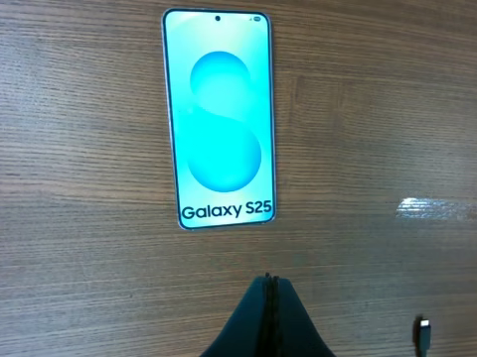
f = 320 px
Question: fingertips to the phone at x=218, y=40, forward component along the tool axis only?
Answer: 159 mm.

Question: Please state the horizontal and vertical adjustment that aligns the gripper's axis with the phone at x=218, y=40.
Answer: Left: 37 mm; up: 62 mm.

